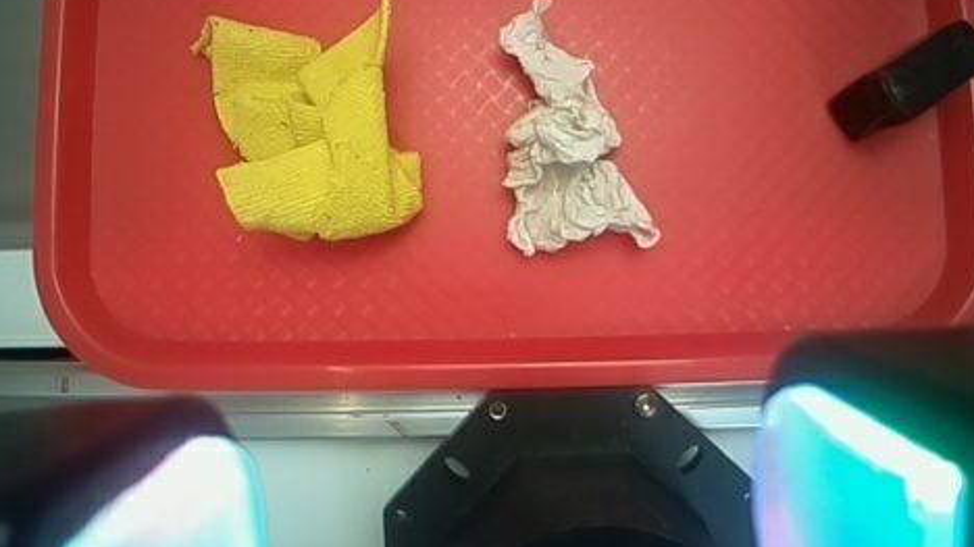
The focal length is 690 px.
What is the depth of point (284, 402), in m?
0.288
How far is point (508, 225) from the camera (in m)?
0.293
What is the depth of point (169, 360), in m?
0.275
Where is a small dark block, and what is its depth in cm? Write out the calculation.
Position in the image: (912, 80)
Edges: (895, 57), (927, 110)
Apparent size = sqrt((927 - 895)**2 + (110 - 57)**2) = 62 px
True size ~ 2.4 cm
Depth = focal length * true size / apparent size = 690 * 2.4 / 62 = 26.7 cm
